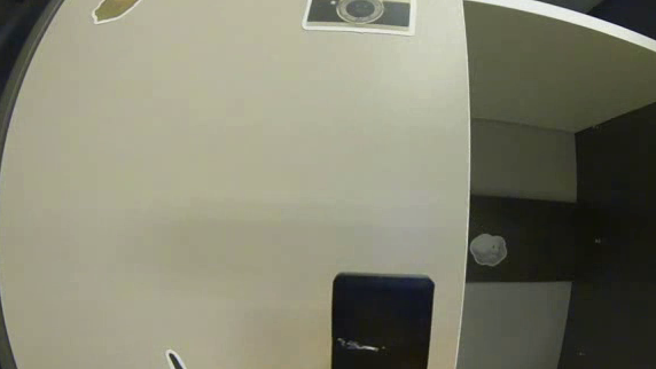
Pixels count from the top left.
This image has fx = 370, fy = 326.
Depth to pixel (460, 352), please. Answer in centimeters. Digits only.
38.4
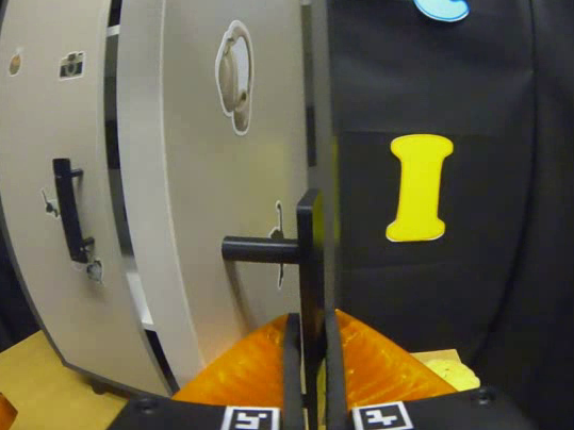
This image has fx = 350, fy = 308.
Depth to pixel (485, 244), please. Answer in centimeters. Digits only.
57.8
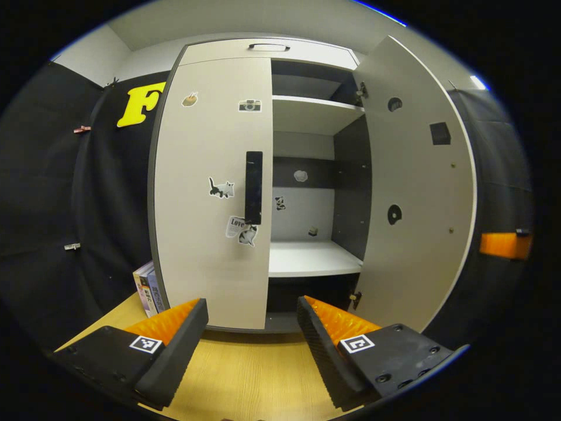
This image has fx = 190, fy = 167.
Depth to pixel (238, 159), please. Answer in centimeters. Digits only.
33.8
